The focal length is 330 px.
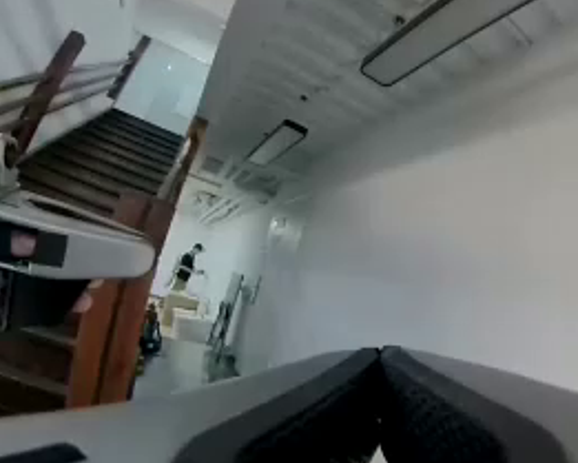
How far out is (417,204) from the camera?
1787 millimetres

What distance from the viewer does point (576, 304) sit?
0.826 metres

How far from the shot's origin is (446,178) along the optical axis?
161.6 cm

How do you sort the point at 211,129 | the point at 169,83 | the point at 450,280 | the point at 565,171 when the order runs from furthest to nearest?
the point at 169,83 → the point at 211,129 → the point at 450,280 → the point at 565,171

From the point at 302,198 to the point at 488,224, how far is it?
2.507 metres

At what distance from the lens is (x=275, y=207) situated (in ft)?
14.787

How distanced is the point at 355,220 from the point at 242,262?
311.4cm

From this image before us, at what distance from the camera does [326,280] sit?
2576mm

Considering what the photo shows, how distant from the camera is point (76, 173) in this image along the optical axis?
10.285ft

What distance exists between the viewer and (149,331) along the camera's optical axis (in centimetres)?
396.3

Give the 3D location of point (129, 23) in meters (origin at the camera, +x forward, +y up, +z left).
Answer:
(4.095, 2.706, 2.321)

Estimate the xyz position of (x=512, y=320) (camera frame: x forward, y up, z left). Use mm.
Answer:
(1051, -356, -804)

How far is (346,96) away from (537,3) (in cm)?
148.1

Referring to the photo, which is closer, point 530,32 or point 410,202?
point 530,32

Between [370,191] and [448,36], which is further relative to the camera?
[370,191]

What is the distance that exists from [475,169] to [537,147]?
0.349m

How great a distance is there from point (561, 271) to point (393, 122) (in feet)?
5.625

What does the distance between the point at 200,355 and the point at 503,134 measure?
4504mm

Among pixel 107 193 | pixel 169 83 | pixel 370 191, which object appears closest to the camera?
pixel 370 191

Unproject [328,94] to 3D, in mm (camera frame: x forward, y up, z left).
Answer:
(2384, 1027, -267)

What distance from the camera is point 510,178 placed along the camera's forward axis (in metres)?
1.208

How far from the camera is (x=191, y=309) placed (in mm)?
5645

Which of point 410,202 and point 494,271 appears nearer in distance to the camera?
point 494,271
